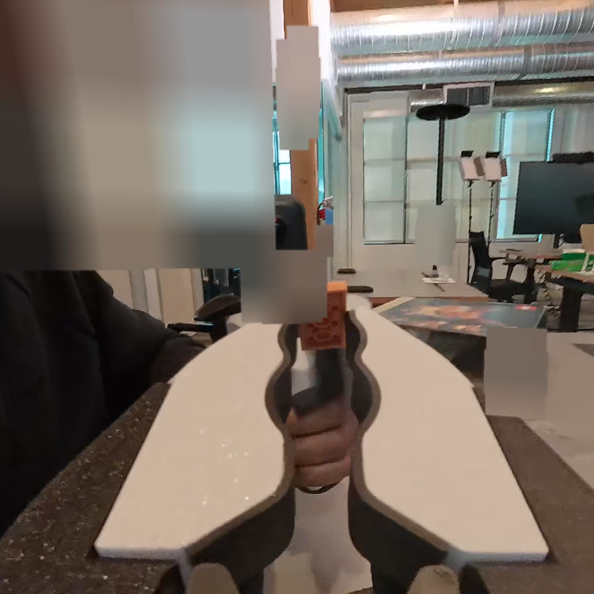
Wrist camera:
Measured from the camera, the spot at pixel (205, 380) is 4 inches away.
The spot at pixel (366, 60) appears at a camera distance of 193 inches.
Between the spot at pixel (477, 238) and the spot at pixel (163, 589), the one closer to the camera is the spot at pixel (163, 589).
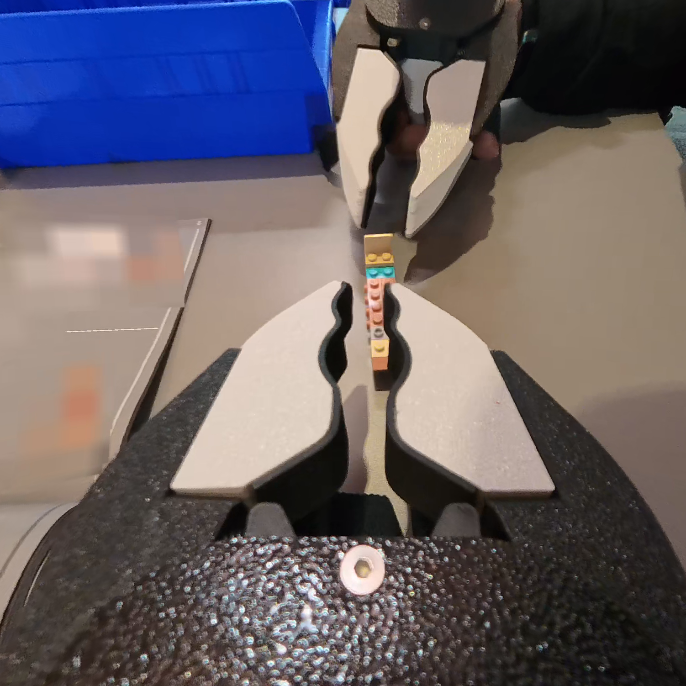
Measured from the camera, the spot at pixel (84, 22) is 8 inches away.
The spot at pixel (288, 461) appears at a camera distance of 3 inches.
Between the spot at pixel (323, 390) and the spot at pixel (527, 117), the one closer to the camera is the spot at pixel (323, 390).
